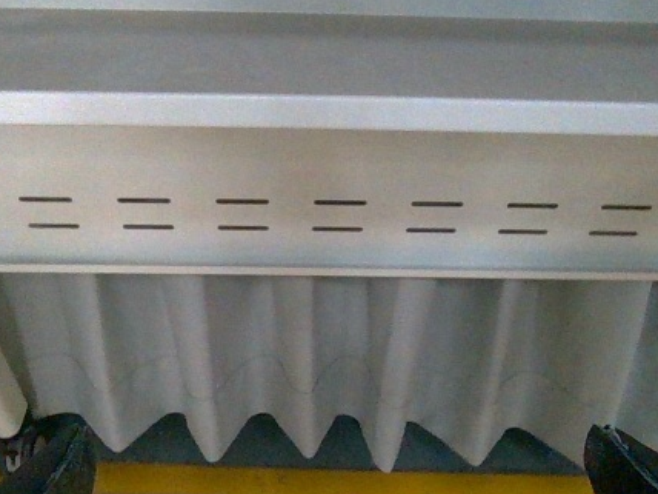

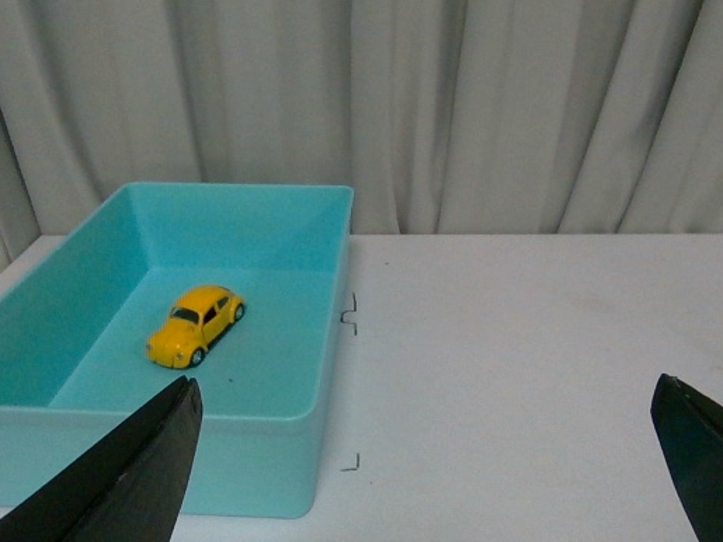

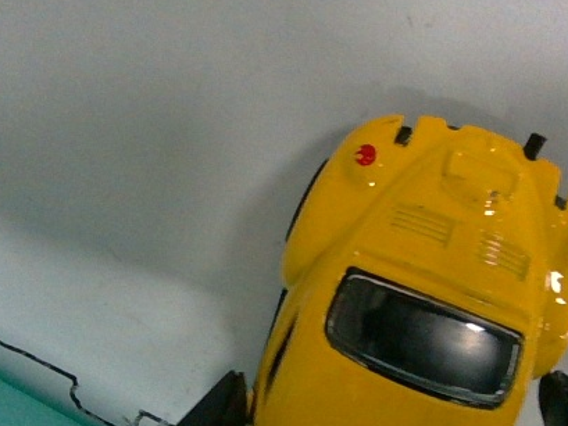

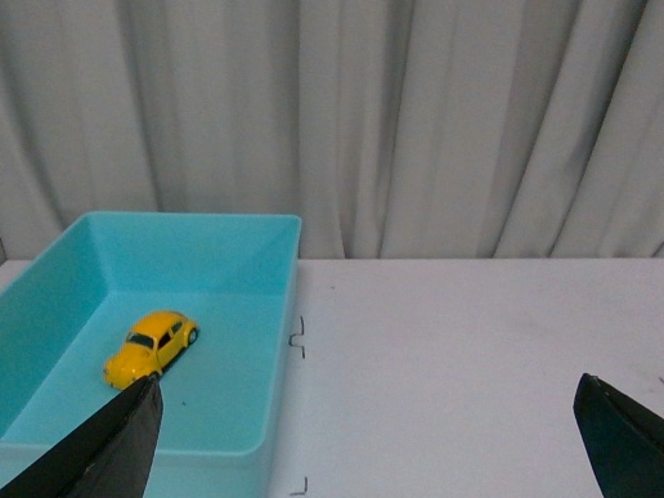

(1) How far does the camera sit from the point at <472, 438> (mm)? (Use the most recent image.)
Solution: 418
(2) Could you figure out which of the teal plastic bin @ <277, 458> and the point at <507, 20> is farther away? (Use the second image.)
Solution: point at <507, 20>
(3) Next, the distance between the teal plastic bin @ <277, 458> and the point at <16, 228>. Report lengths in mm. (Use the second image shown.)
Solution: 475
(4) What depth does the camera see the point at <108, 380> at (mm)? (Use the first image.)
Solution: 681
